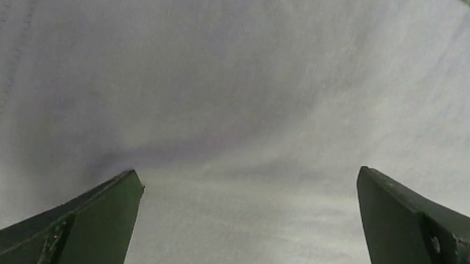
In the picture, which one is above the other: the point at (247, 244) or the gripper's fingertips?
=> the gripper's fingertips
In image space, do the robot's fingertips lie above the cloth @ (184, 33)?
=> no
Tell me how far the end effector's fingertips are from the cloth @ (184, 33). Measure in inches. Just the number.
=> 2.2
